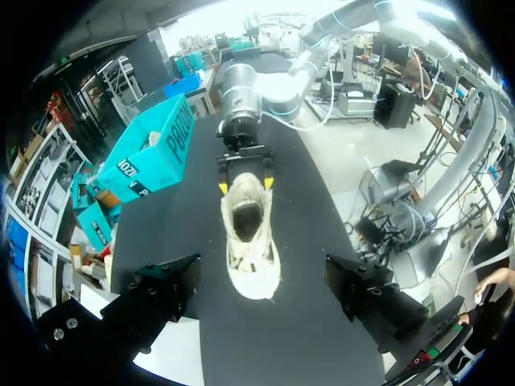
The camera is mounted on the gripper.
With the least rotation, the arm should get the shoebox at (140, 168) off the edge of the image. Should the camera yaw left or right?

right

Suppose you skip the shoebox except when it is farther from the camera than the sneaker. Do you skip the shoebox?

no

To slide the sneaker until it touches the shoebox, which way, right or left, must the sneaker be pushed as seen in the image?

left

To stretch a string straight from the camera to one object, which needs the longer string, the shoebox or the sneaker?

the shoebox

A curtain is lowered over the photo from its top edge. Which of the sneaker or the shoebox gets covered first?

the shoebox

